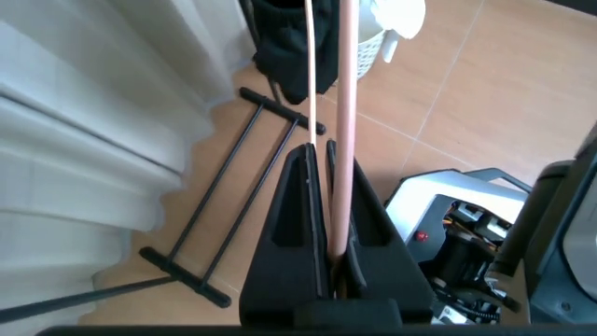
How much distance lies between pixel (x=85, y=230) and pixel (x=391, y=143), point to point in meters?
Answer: 1.107 metres
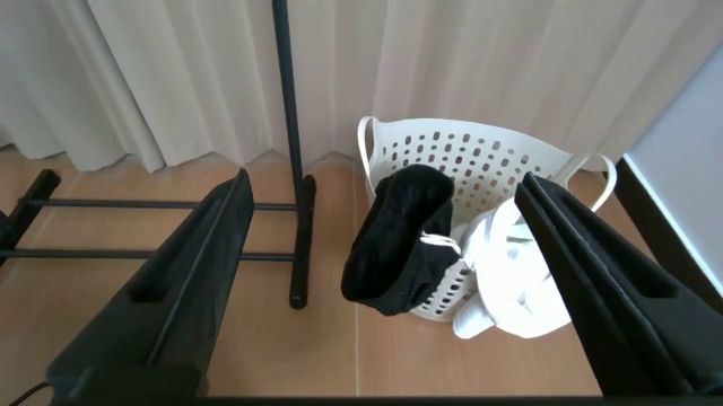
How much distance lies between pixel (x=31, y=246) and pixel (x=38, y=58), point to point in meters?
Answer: 0.464 metres
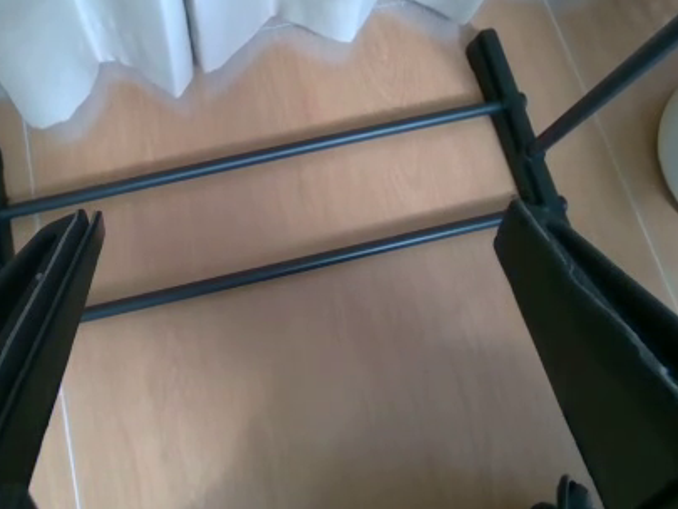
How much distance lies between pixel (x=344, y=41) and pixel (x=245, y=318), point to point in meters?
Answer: 0.432 metres
